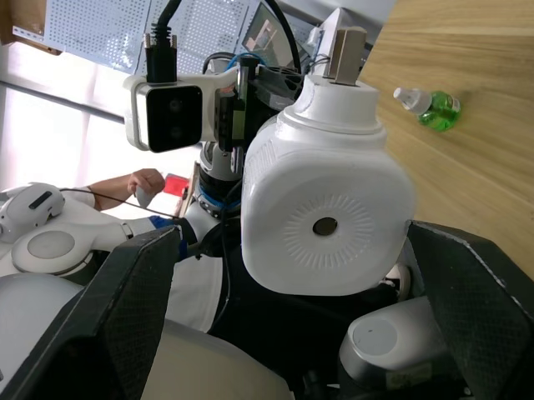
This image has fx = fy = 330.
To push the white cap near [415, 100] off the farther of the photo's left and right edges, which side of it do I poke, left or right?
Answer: Right.
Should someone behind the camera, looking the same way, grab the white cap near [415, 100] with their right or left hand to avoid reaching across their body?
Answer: Right.
